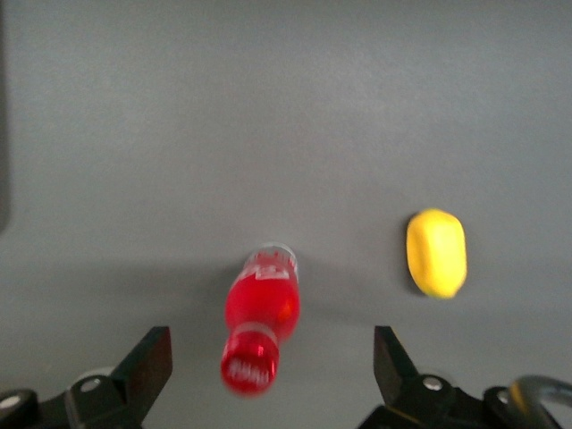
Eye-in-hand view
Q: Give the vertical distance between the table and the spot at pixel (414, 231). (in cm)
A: 2.0 centimetres
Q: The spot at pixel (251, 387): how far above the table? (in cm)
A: 19.4 centimetres
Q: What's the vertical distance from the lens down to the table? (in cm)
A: 34.2 centimetres
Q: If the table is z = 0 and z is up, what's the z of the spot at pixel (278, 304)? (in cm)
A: 14.3 centimetres
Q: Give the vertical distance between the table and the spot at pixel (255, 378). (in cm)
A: 19.3 centimetres
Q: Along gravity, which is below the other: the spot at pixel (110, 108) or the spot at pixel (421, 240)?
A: the spot at pixel (110, 108)
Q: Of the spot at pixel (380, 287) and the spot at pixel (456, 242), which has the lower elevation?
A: the spot at pixel (380, 287)
